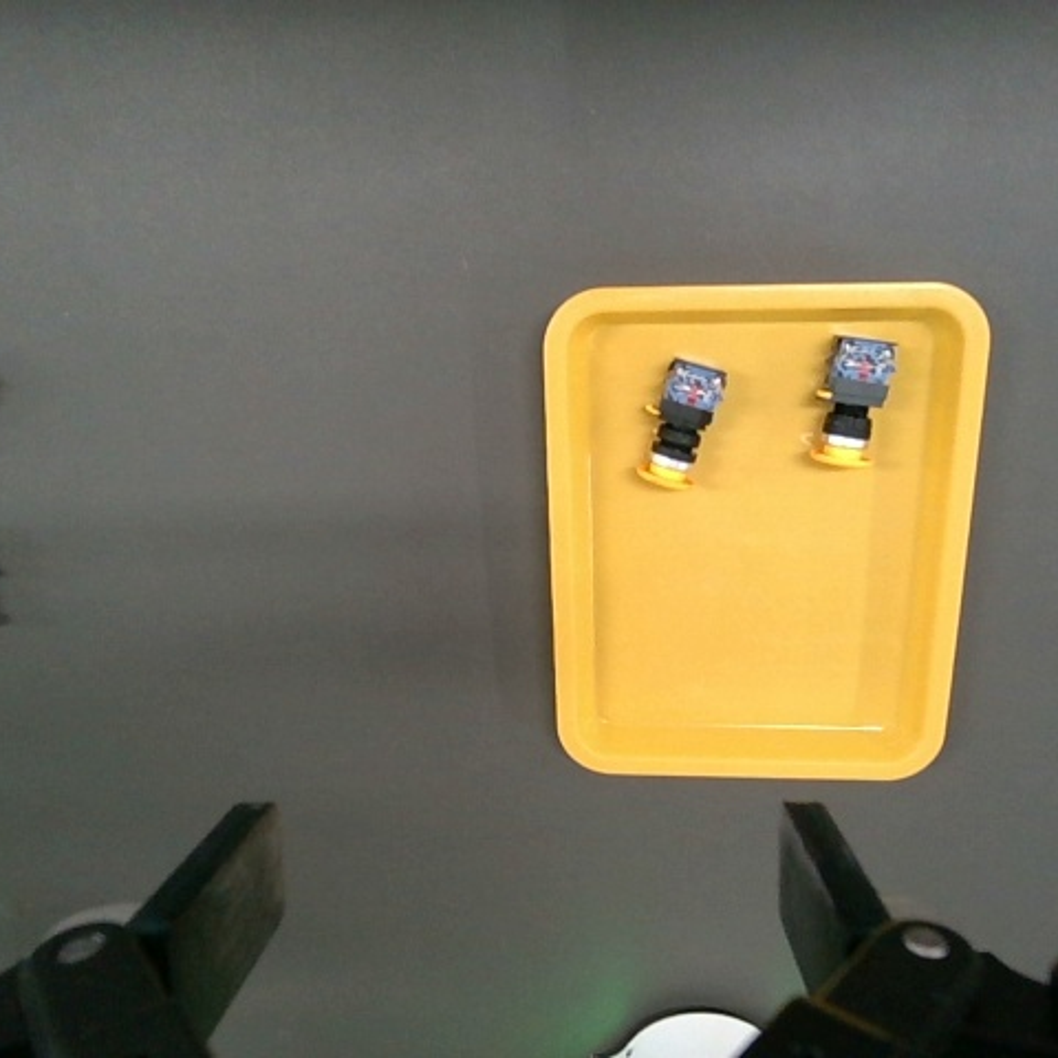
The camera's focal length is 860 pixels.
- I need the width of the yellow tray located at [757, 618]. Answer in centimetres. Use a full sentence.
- Width-wise, the yellow tray located at [757, 618] comes in at 26.6 centimetres.
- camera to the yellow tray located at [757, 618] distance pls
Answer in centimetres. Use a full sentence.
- Relative to the camera, the yellow tray located at [757, 618] sits at a depth of 59.5 centimetres.
